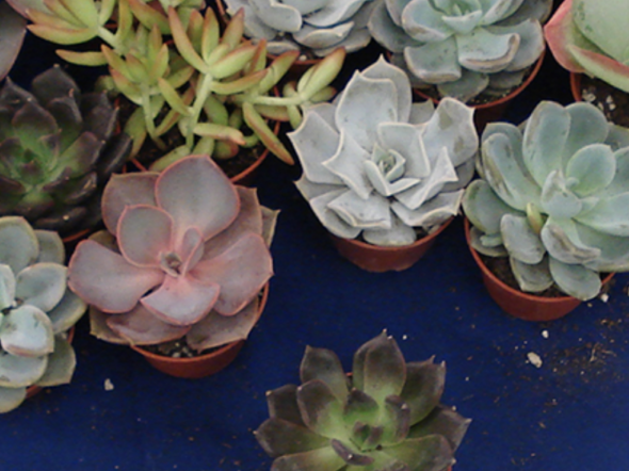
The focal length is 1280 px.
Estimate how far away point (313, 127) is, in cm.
37.5
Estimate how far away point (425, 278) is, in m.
0.422
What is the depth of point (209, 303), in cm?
35.4
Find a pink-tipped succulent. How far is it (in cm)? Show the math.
Pixel: (176, 259)
Edge pixels: (91, 307), (267, 209)
Size in the image = √((267 − 91)² + (307 − 209)²) = 201 px
Actual size ≈ 5.7 cm
Depth = focal length × actual size ÷ size in the image = 1280 × 5.7 ÷ 201 = 36.3 cm
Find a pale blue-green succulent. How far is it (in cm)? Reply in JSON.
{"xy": [566, 198], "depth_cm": 36.9}
